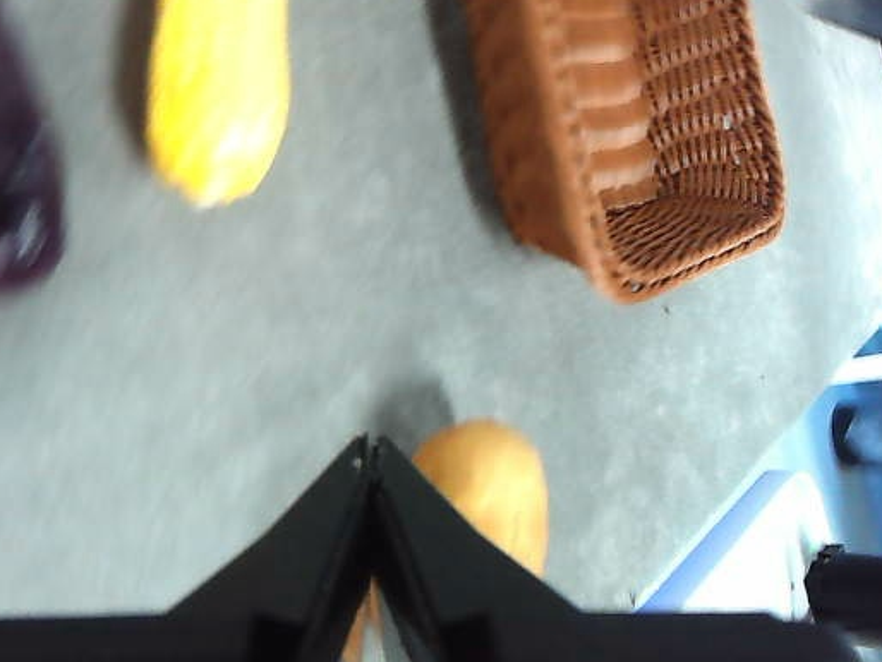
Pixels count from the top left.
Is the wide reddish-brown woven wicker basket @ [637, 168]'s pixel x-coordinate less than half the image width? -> no
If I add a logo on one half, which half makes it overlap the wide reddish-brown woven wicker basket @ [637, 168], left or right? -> right
